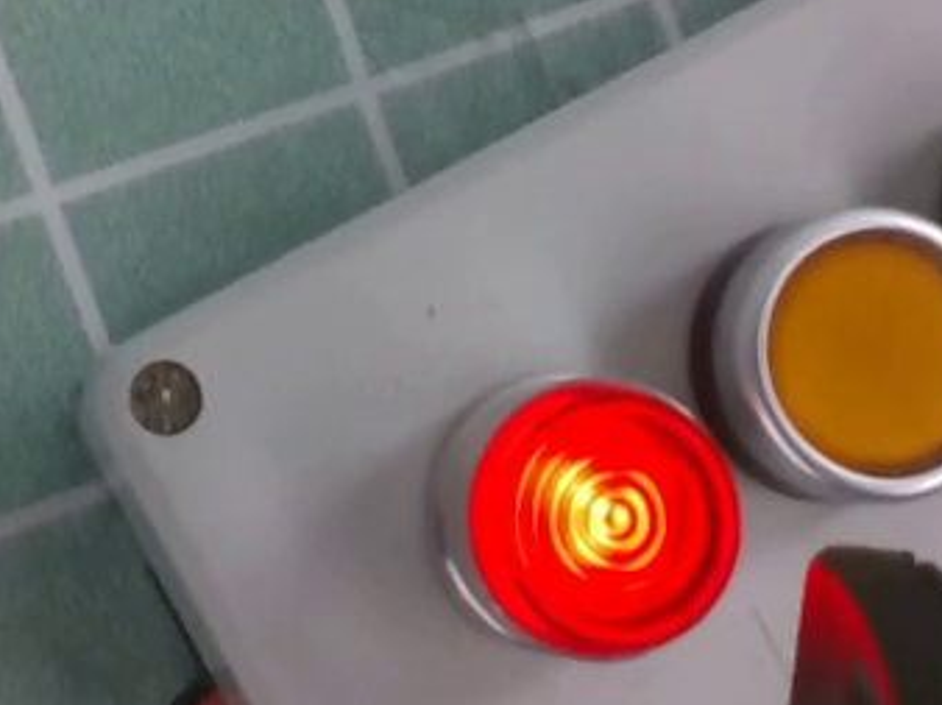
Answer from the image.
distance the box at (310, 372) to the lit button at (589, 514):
3 cm
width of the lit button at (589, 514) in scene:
3 cm
